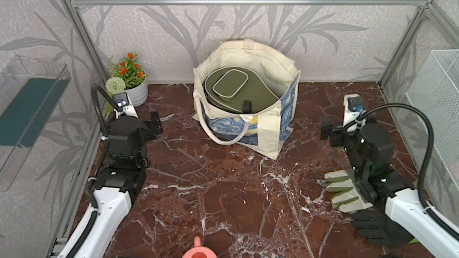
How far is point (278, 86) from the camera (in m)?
1.01
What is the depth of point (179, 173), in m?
0.97
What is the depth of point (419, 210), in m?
0.52
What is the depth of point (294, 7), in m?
1.02
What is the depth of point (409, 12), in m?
1.03
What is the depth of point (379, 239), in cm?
82.8
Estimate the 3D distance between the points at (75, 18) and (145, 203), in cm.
66.6
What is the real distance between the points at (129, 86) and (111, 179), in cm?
57.2
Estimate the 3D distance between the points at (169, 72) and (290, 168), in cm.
64.4
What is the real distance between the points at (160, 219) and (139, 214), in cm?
6.7
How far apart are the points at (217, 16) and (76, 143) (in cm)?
68.8
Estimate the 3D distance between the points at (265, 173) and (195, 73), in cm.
40.3
